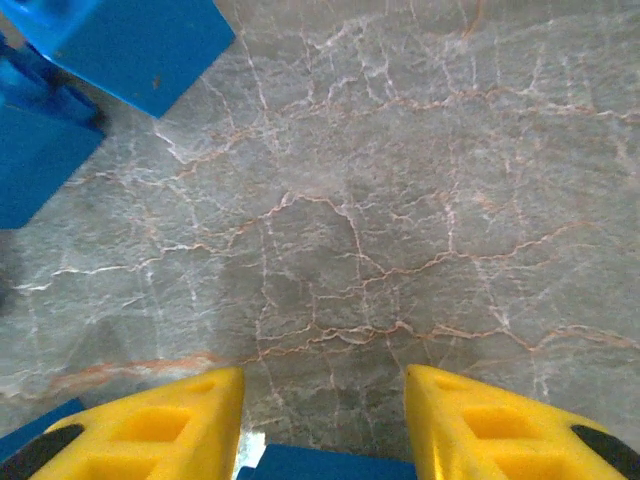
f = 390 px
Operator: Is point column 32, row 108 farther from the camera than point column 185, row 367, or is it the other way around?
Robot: point column 185, row 367
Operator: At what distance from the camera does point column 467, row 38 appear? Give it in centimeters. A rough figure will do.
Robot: around 10 cm
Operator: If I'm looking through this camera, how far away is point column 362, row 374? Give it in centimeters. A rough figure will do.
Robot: around 10 cm
